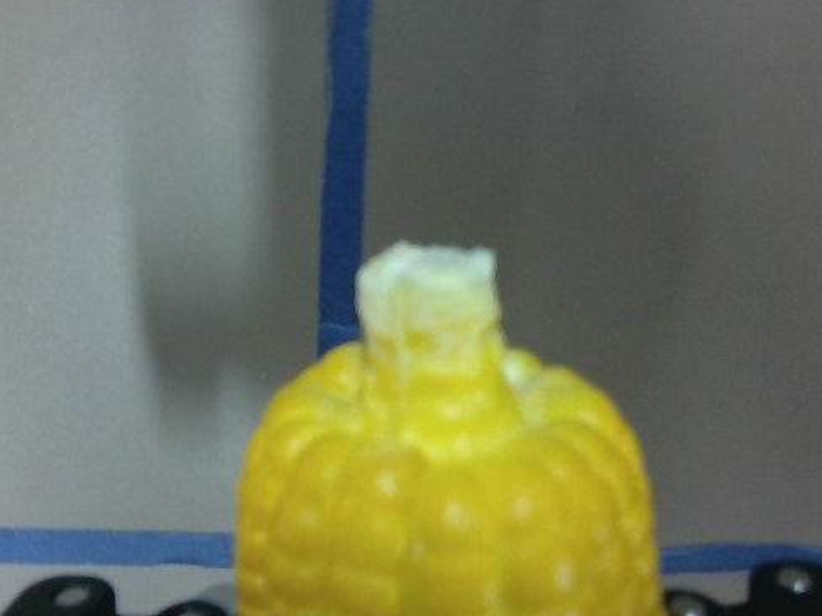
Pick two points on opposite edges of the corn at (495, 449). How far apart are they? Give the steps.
Physical size: about 5.6 cm
Edge pixels: (249, 449), (641, 449)
Size in pixels = 641 - 249 = 392 px
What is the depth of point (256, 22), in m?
0.174
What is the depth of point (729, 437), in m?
0.197
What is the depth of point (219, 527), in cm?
19.8
